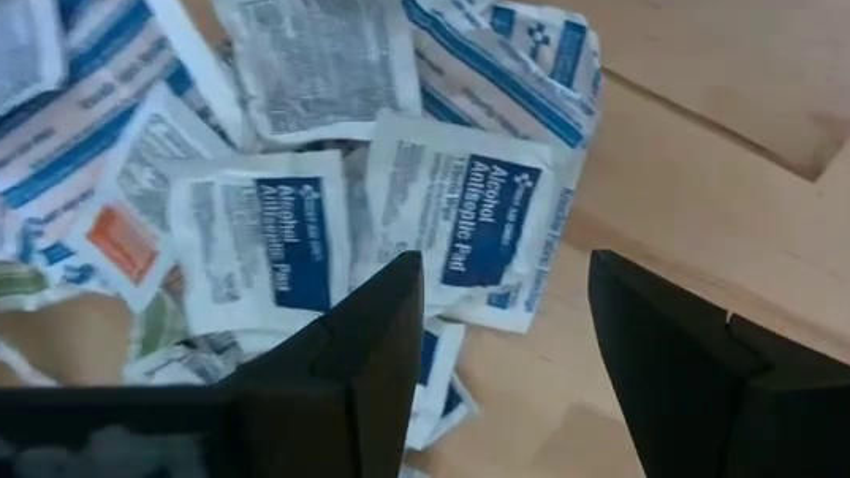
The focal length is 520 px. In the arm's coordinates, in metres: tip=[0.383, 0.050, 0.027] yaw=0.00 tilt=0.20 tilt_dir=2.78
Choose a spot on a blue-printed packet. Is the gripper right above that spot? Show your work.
Blue-printed packet: at (470, 225)
Where the gripper would land: (534, 231)
Error right in the image ~ -0.017 m
Error up in the image ~ 0.001 m
Image right, in the arm's axes = (cos(yaw), sin(yaw)) = (cos(0.00), sin(0.00)) = (1.000, 0.000)
Image up, in the arm's axes = (-sin(yaw), cos(yaw)) = (0.000, 1.000)
Move = error right * image right + error up * image up = -0.017 * (1.000, 0.000) + 0.001 * (0.000, 1.000) = (-0.017, 0.001) m
New position = tip + move = (0.383, 0.050) + (-0.017, 0.001) = (0.366, 0.051) m
Length of the move = sqrt((-0.017)**2 + 0.001**2) = 0.017 m
Lined up (within 0.02 m)? 0.017 < 0.02, so yes
